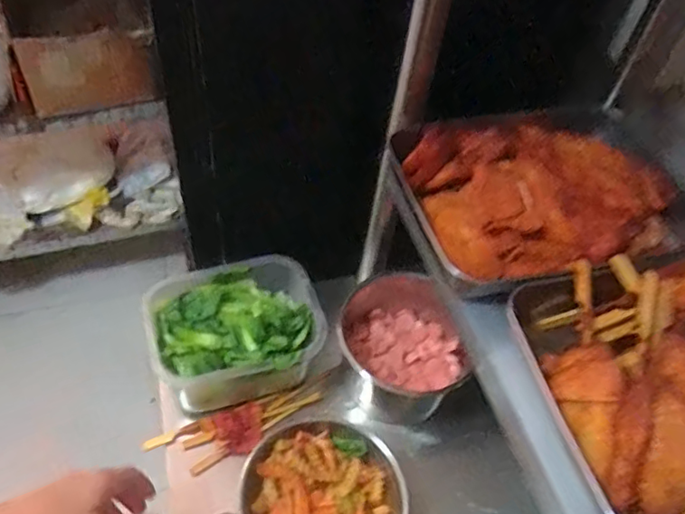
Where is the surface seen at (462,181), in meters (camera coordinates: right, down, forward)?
(0.113, -0.071, 0.548)

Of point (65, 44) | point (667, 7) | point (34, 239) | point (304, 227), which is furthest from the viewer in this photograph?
point (34, 239)

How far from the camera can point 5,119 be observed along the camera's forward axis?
116.8 cm

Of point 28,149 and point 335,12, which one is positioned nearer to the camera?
point 335,12

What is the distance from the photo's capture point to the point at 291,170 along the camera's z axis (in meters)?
0.881

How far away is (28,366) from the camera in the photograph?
1.598 meters

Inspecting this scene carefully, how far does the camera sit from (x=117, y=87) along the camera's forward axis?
49.00 inches

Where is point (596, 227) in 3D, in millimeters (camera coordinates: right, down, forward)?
(217, -25, 506)

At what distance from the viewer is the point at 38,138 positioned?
151.3 centimetres

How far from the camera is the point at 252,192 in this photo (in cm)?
88.9

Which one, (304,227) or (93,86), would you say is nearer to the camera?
(304,227)

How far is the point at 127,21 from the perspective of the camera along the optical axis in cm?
117.5

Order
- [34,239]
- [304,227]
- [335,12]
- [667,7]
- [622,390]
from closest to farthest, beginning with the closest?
[622,390] → [667,7] → [335,12] → [304,227] → [34,239]

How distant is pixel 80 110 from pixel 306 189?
2.081 ft

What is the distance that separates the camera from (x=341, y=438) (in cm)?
62.1

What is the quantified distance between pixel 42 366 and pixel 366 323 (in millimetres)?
1300

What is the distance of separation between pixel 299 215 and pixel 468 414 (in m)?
0.439

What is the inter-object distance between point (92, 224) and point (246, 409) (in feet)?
3.467

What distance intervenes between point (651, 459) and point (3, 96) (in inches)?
50.01

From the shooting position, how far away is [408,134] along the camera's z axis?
1.878 ft

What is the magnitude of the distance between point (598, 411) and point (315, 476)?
1.007ft

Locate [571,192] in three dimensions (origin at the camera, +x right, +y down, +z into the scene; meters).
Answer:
(0.202, -0.057, 0.522)

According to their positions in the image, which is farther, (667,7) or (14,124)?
(14,124)
